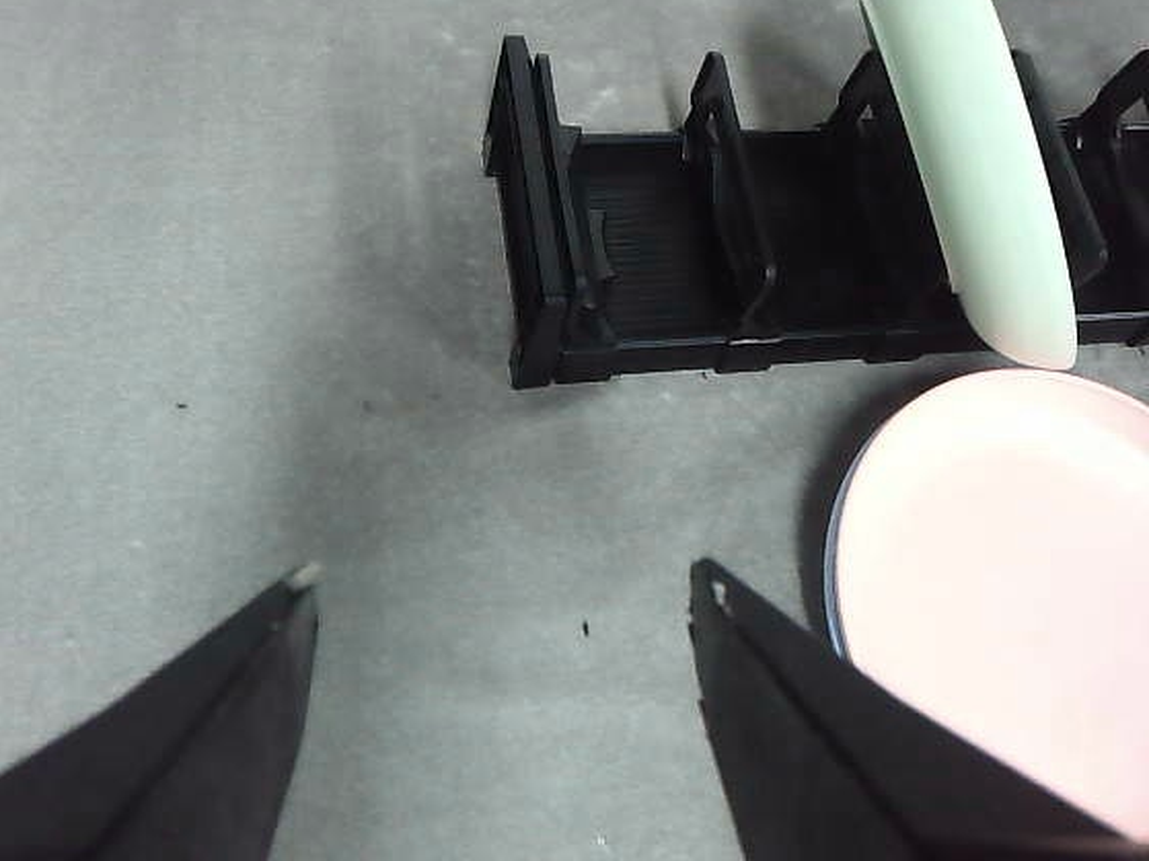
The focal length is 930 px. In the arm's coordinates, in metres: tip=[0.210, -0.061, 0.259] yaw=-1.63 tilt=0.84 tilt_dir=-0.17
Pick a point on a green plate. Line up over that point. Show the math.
Green plate: at (965, 122)
Spot straight below the gripper: (433, 759)
Gap right in the image: about 0.151 m
Gap up in the image: about 0.168 m
Image right, in the arm's axes = (cos(yaw), sin(yaw)) = (cos(-1.63), sin(-1.63)) = (-0.059, -0.998)
Image up, in the arm's axes = (-sin(yaw), cos(yaw)) = (0.998, -0.059)
Move = gap right * image right + gap up * image up = 0.151 * (-0.059, -0.998) + 0.168 * (0.998, -0.059) = (0.159, -0.161) m
Goal = tip + move = (0.210, -0.061) + (0.159, -0.161) = (0.369, -0.222) m
Length of the move = sqrt(0.159^2 + (-0.161)^2) = 0.226 m
Lined up already (within 0.02 m)? 0.226 >= 0.02, so no
